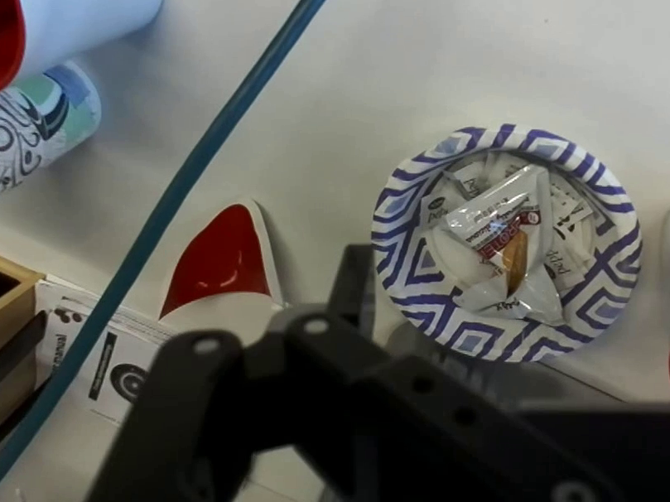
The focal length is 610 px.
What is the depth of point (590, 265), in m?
0.36
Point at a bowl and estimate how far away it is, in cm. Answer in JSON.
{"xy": [421, 283], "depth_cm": 37.4}
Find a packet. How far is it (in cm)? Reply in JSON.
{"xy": [499, 223], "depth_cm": 34.2}
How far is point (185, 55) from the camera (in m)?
0.37
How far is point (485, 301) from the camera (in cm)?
36.6
